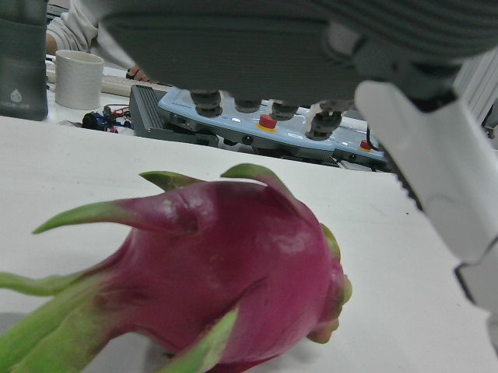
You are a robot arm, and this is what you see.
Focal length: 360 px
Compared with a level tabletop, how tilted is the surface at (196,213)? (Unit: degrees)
23
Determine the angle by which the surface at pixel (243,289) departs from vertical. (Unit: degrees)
40
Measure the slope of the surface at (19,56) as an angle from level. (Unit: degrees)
90
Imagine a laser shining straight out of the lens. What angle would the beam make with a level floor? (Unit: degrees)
26
